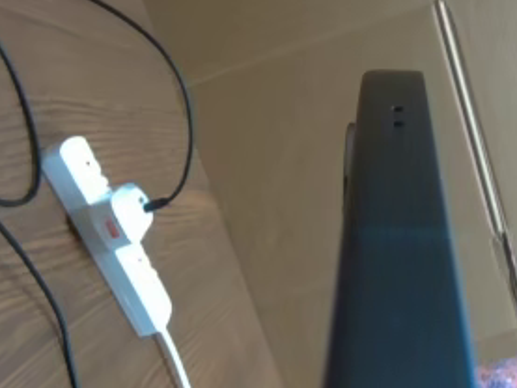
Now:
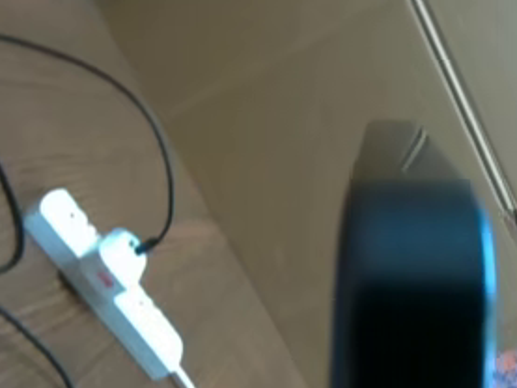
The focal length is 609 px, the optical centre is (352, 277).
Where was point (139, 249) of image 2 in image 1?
[147, 206]
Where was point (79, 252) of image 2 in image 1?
[90, 200]
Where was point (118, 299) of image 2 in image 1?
[119, 251]
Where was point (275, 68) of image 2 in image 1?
[297, 58]
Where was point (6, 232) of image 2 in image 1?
[25, 167]
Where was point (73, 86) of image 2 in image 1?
[101, 41]
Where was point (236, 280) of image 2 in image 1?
[225, 257]
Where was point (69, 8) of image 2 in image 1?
out of view
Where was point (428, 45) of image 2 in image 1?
[447, 62]
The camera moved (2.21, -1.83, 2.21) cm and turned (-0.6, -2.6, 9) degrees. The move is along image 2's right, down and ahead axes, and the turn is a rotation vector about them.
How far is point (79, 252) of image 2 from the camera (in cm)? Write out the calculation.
Match in image 1: (90, 200)
Lens distortion: small
With the camera's turn undone = (90, 200) rotated by (0.6, 2.6, -9) degrees = (113, 234)
Shift in x = 113 - 79 = 34 px
Pixels from centre = 113 - 352 = -239 px
Depth = (focal length * move right - pixels from centre * move ahead) / shift = (609 * 2.21 - (-239) * 2.21) / 34 = (1345.89 - (-528.19)) / 34 = 1874.08 / 34 = 55.1 cm
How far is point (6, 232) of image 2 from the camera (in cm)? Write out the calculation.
Match in image 1: (25, 167)
Lens distortion: small
With the camera's turn undone = (25, 167) rotated by (0.6, 2.6, -9) degrees = (46, 212)
Shift in x = 46 - 6 = 40 px
Pixels from centre = 46 - 352 = -306 px
Depth = (focal length * move right - pixels from centre * move ahead) / shift = (609 * 2.21 - (-306) * 2.21) / 40 = (1345.89 - (-676.26)) / 40 = 2022.15 / 40 = 50.6 cm
